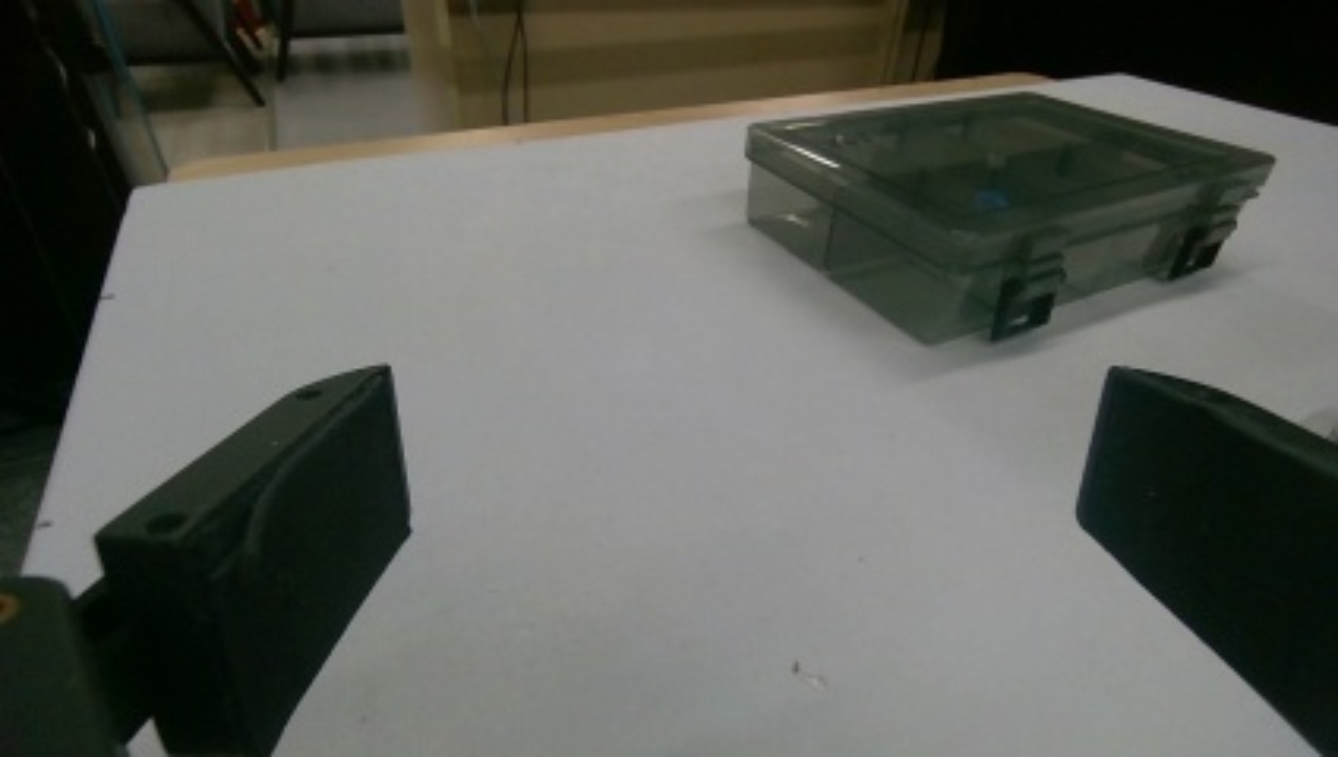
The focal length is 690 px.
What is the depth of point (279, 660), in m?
0.064
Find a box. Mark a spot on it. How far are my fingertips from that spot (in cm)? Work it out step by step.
Where the fingertips would meet: at (729, 390), depth ≈ 11.2 cm
Box: at (976, 209), depth ≈ 24.8 cm
Forward = object depth − fingertip depth = 24.8 − 11.2 = 13.6 cm
Right of the fingertips ≈ 10.2 cm
Down from the fingertips ≈ -6.3 cm
Straight-line distance = √(forward² + right² + down²) = √(13.6² + 10.2² + (-6.3)²) = 18.1 cm
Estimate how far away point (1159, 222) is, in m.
0.280
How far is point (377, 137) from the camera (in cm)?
249.2
